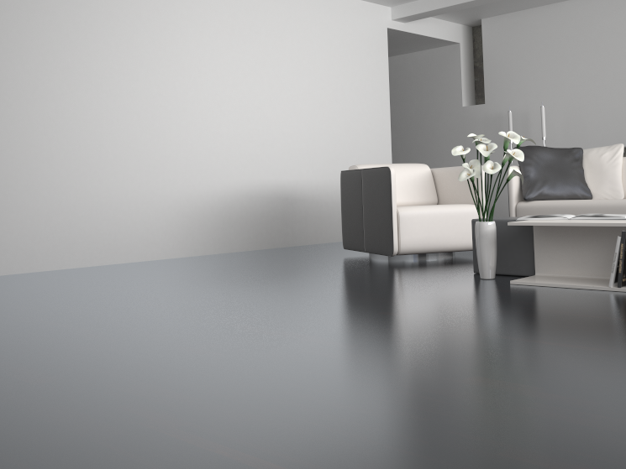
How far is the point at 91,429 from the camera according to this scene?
1651mm

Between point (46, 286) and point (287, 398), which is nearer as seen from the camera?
point (287, 398)

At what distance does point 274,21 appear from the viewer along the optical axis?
6697 millimetres

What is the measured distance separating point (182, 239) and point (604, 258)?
134 inches

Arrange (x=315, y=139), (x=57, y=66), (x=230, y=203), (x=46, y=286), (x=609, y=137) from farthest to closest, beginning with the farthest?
(x=609, y=137) > (x=315, y=139) > (x=230, y=203) > (x=57, y=66) > (x=46, y=286)

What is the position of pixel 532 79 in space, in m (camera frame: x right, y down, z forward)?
(2.47, -1.75, 8.23)

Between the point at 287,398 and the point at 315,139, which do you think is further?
the point at 315,139

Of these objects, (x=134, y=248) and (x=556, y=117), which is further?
(x=556, y=117)

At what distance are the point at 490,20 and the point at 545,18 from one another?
703 mm

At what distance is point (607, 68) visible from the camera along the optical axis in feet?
25.0

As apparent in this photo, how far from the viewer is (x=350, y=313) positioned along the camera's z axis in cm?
308

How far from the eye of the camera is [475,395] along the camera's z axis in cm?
183

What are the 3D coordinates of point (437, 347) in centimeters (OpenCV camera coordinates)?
(39, 35, 238)

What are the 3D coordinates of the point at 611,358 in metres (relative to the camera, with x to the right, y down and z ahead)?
(0.85, 0.35, 2.17)

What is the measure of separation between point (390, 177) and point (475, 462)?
368 centimetres

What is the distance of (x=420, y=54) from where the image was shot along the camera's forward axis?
9277mm

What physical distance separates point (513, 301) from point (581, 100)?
17.4 ft

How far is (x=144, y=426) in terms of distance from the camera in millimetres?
1658

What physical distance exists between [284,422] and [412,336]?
1.00 metres

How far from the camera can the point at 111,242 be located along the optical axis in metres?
5.59

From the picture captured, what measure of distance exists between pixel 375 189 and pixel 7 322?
9.18 feet

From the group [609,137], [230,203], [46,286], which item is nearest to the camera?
[46,286]

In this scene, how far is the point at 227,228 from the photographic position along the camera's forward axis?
20.9 feet
